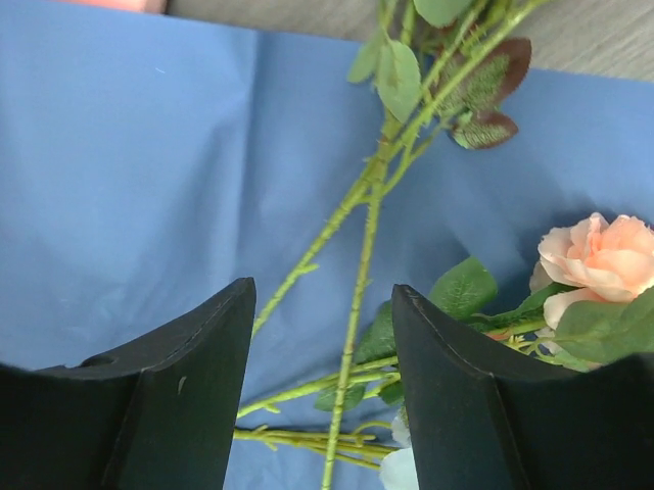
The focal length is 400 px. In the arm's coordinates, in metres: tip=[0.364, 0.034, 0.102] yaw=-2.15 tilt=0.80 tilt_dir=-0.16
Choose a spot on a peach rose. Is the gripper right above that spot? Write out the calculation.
Peach rose: pixel (600, 257)
Where the gripper would land: (379, 255)
Error right in the image ~ 0.098 m
Error up in the image ~ 0.011 m
Image right, in the arm's axes = (cos(yaw), sin(yaw)) = (cos(-2.15), sin(-2.15)) = (-0.547, -0.837)
Image up, in the arm's axes = (-sin(yaw), cos(yaw)) = (0.837, -0.547)
Move = error right * image right + error up * image up = 0.098 * (-0.547, -0.837) + 0.011 * (0.837, -0.547) = (-0.044, -0.088) m
Target = tip + move = (0.364, 0.034) + (-0.044, -0.088) = (0.320, -0.054) m
Length of the move = sqrt((-0.044)**2 + (-0.088)**2) = 0.098 m
Lined up (within 0.02 m)? 0.098 >= 0.02, so no
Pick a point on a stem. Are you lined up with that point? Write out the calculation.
Stem: pixel (382, 163)
Where the gripper would land: (379, 255)
Error right in the image ~ 0.001 m
Error up in the image ~ 0.050 m
Image right, in the arm's axes = (cos(yaw), sin(yaw)) = (cos(-2.15), sin(-2.15)) = (-0.547, -0.837)
Image up, in the arm's axes = (-sin(yaw), cos(yaw)) = (0.837, -0.547)
Move = error right * image right + error up * image up = 0.001 * (-0.547, -0.837) + 0.050 * (0.837, -0.547) = (0.041, -0.028) m
Target = tip + move = (0.364, 0.034) + (0.041, -0.028) = (0.405, 0.006) m
Length of the move = sqrt(0.041**2 + (-0.028)**2) = 0.050 m
Lined up (within 0.02 m)? 0.050 >= 0.02, so no
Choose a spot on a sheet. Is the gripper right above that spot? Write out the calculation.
Sheet: pixel (180, 153)
Where the gripper would land: (379, 255)
Error right in the image ~ -0.120 m
Error up in the image ~ 0.056 m
Image right, in the arm's axes = (cos(yaw), sin(yaw)) = (cos(-2.15), sin(-2.15)) = (-0.547, -0.837)
Image up, in the arm's axes = (-sin(yaw), cos(yaw)) = (0.837, -0.547)
Move = error right * image right + error up * image up = -0.120 * (-0.547, -0.837) + 0.056 * (0.837, -0.547) = (0.113, 0.070) m
Target = tip + move = (0.364, 0.034) + (0.113, 0.070) = (0.477, 0.104) m
Length of the move = sqrt(0.113**2 + 0.070**2) = 0.133 m
Lined up (within 0.02 m)? 0.133 >= 0.02, so no
